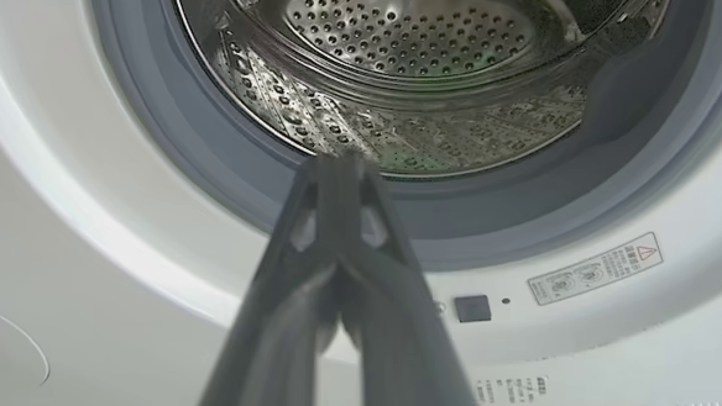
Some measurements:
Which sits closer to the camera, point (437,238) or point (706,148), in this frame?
Point (706,148)
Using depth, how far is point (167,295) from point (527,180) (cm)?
25.5 centimeters
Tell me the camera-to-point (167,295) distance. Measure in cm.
42.8 centimeters
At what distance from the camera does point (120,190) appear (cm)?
40.1 centimeters
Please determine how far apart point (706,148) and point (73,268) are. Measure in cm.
40.2 centimeters
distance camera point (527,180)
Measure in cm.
40.3 centimeters
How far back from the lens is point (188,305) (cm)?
43.3 centimeters
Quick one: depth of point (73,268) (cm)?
42.5 centimeters
